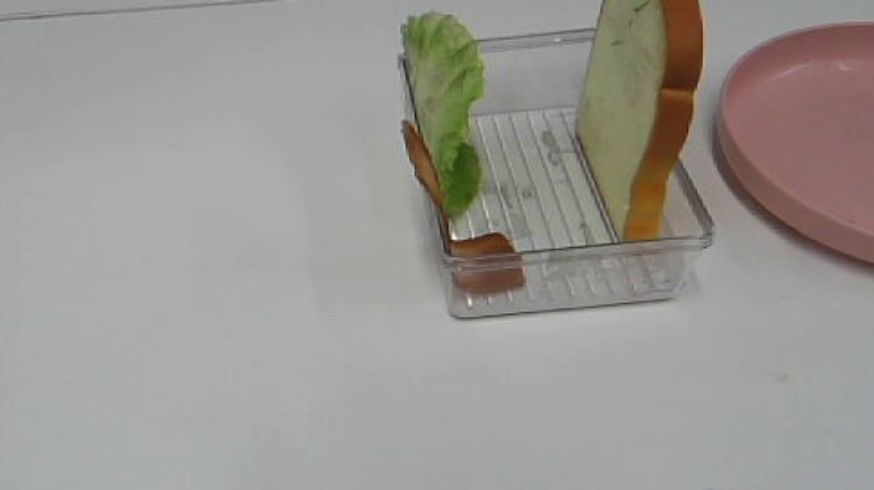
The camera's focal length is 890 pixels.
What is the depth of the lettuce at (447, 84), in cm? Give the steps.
True size ≈ 10.7 cm
Endpoints: (436, 13), (468, 205)
Apparent size = √((468 - 436)² + (205 - 13)²) = 195 px
Depth = focal length · true size / apparent size = 890 · 10.7 / 195 = 48.8 cm
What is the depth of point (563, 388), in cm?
43.7
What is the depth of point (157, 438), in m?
0.427
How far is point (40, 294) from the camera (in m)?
0.494
